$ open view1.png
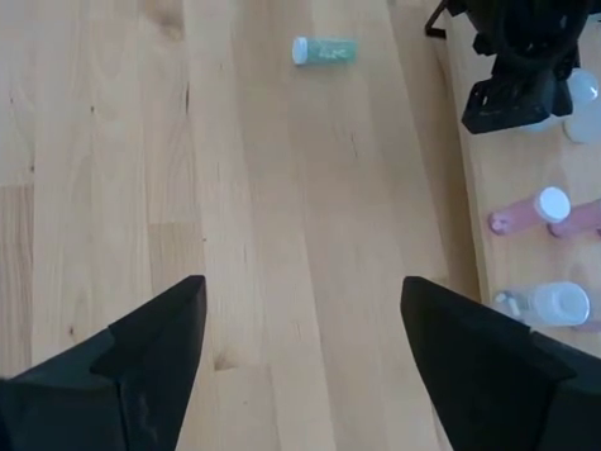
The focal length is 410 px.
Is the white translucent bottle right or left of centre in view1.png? right
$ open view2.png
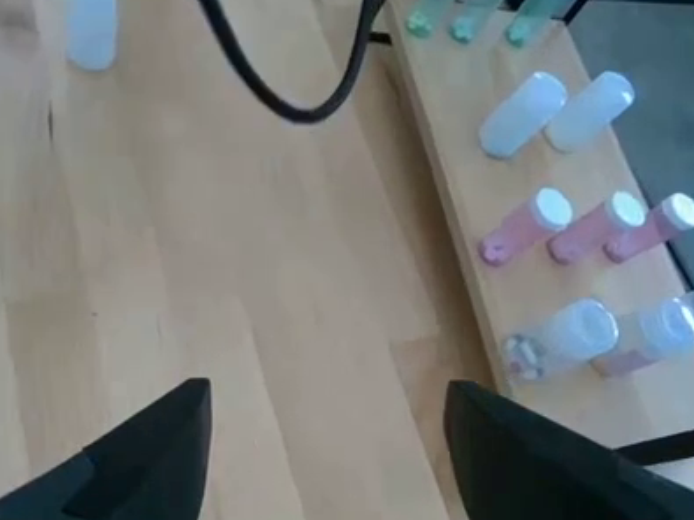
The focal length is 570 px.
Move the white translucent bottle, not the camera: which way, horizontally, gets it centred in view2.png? left
